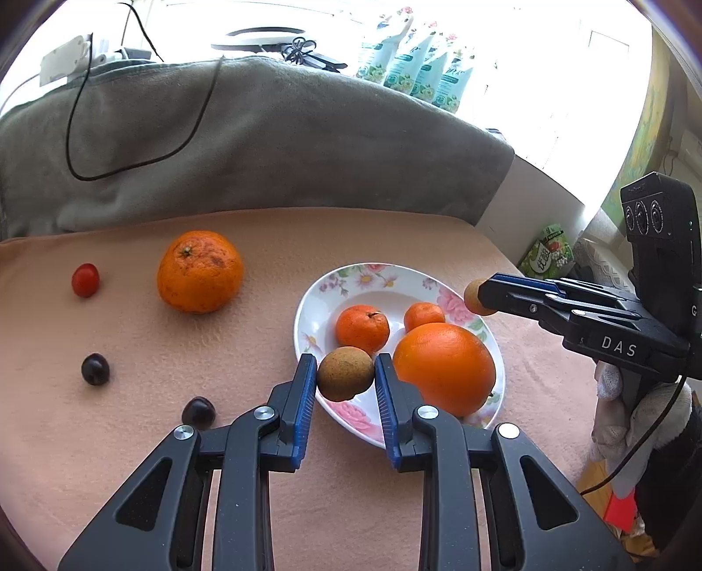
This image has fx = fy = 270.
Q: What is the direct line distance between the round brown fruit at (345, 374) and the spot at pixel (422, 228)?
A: 33.4 centimetres
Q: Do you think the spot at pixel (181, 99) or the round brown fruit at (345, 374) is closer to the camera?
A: The round brown fruit at (345, 374)
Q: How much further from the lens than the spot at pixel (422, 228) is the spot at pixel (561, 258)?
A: 18.7 centimetres
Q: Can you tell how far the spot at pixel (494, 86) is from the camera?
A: 97.1 centimetres
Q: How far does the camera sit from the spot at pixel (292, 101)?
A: 21.8 centimetres
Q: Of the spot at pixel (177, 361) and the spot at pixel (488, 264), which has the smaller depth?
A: The spot at pixel (177, 361)
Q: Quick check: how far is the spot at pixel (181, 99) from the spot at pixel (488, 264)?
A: 46.5 centimetres
